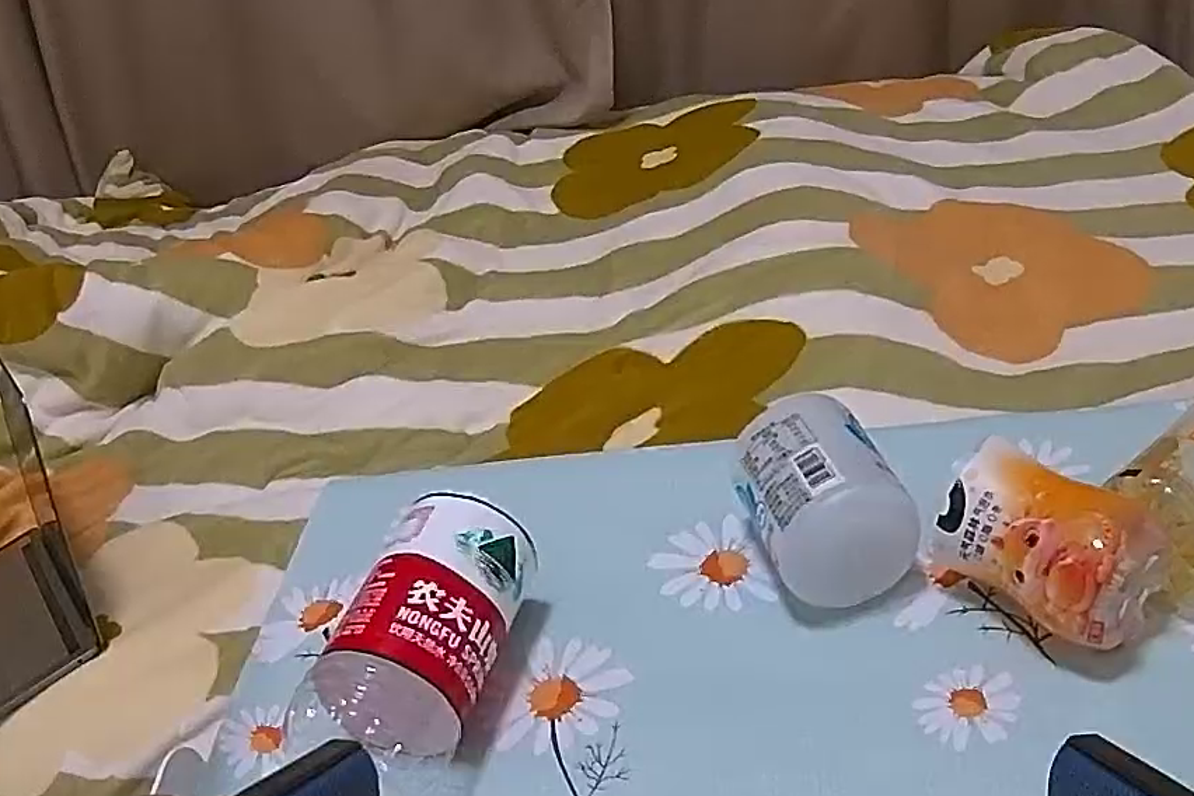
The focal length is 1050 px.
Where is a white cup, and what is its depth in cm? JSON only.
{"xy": [826, 498], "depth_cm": 40.3}
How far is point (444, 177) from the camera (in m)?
1.313
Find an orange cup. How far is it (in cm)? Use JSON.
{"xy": [1057, 540], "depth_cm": 37.5}
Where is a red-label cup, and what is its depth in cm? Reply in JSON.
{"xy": [433, 634], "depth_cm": 37.5}
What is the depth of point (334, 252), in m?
1.141
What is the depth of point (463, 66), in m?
1.394
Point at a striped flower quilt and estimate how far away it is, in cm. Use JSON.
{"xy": [594, 238], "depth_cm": 114.1}
